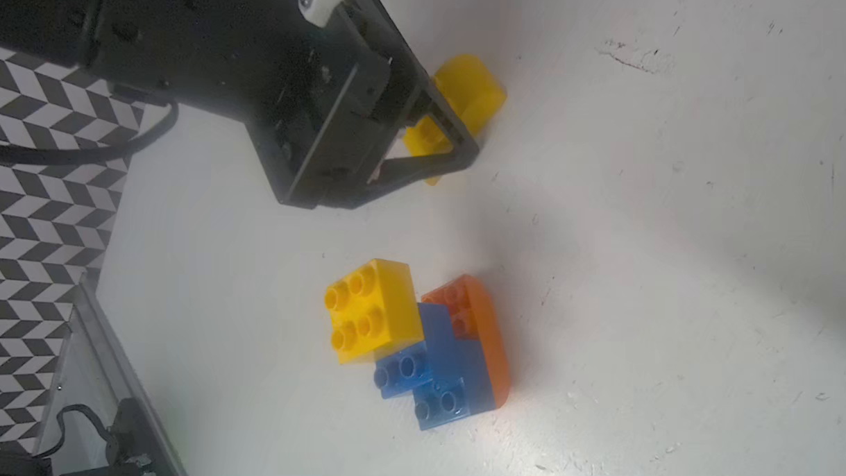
For the small blue brick near [452, 397] versus the orange oblong brick near [466, 299] in the camera frame, the vertical direction is down.
Sliding the studded yellow brick near [369, 299] over to the small blue brick near [452, 397] would move it in the image in this vertical direction: down.
